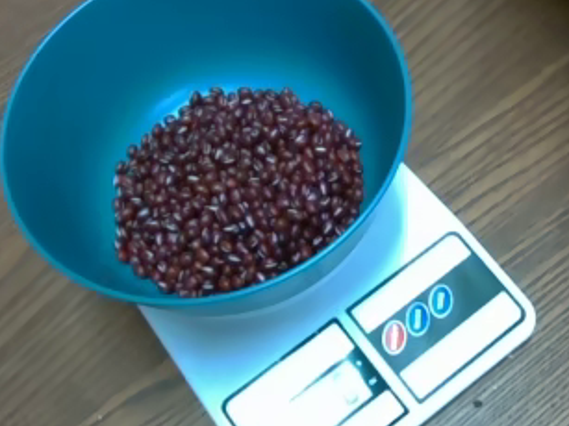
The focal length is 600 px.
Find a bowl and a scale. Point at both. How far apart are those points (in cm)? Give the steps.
Bowl: pixel (232, 19), depth ≈ 29.6 cm
Scale: pixel (319, 373), depth ≈ 28.2 cm
Offset across the image ≈ 17.7 cm
Depth offset = 29.6 − 28.2 = 1.4 cm
Distance = √(offset across the image² + depth offset²) = √(17.7² + 1.4²) = 17.8 cm
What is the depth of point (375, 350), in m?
0.284
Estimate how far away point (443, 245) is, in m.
0.299
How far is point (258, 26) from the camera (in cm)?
29.8
